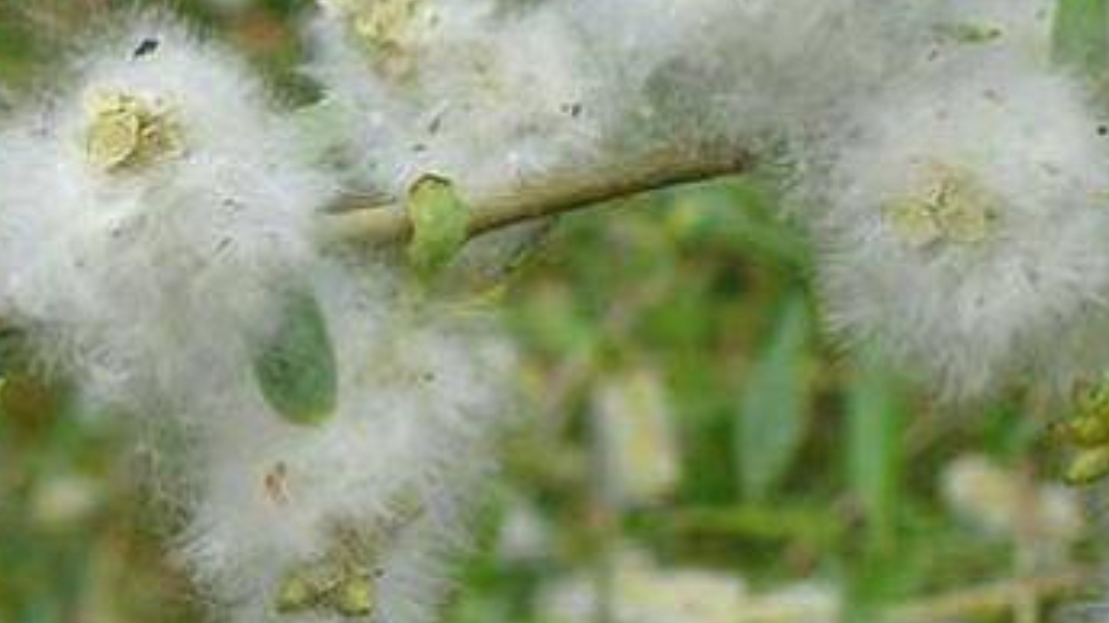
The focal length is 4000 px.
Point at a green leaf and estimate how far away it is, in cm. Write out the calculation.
Location: (776, 403)
Opposite edges: (753, 499), (798, 297)
Apparent size = √((798 − 753)² + (499 − 297)²) = 207 px
Real size ≈ 2.0 cm
Distance from the camera = focal length × real size ÷ apparent size = 4000 × 2.0 ÷ 207 = 38.6 cm
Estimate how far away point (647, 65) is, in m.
0.276
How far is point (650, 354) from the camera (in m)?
0.469
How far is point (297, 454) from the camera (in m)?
0.272
